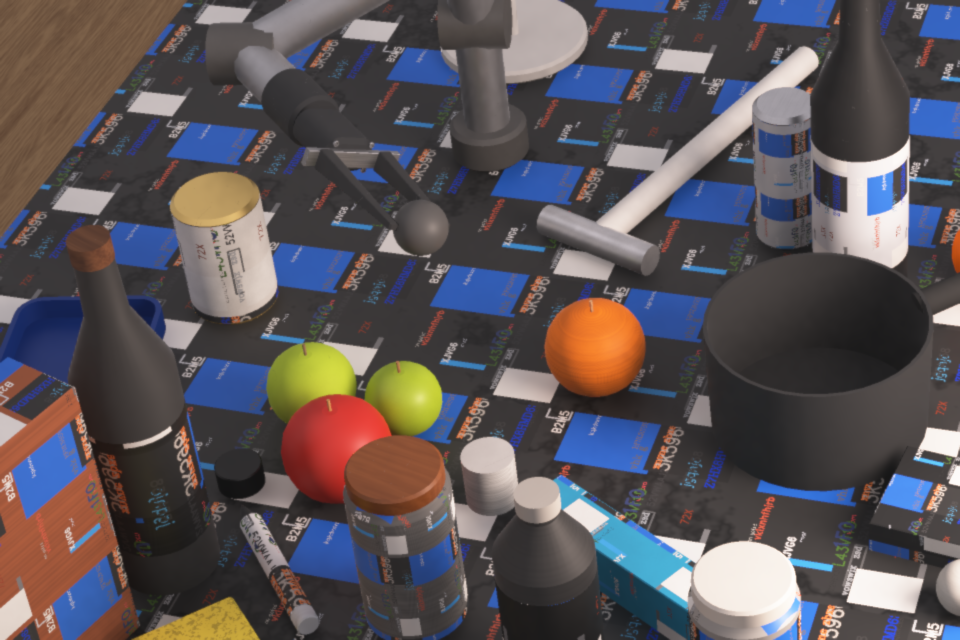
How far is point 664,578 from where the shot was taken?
5.409 ft

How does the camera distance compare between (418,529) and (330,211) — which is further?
(330,211)

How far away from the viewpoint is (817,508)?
174.8cm

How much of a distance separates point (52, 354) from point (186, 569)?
318 mm

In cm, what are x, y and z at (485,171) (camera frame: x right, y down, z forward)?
(0.5, -13.3, 212.0)

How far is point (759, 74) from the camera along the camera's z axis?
2201 mm

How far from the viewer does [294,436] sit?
1769 mm

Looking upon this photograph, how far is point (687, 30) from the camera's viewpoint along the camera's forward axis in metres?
2.273

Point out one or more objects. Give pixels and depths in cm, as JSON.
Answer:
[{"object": "cylinder", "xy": [489, 476], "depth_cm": 175.2}, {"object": "marker", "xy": [278, 572], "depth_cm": 172.9}]

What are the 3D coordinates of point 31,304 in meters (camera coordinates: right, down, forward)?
(-0.379, -0.013, 2.005)

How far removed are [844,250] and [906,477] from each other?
0.231 metres

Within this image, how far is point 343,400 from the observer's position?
178.1cm

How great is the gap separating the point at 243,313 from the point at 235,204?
10.0cm

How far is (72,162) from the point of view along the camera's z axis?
7.229 feet

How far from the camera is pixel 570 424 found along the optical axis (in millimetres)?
1848

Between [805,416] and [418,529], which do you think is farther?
[805,416]

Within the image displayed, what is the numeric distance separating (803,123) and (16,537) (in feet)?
2.372

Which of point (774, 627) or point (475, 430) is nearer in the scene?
point (774, 627)
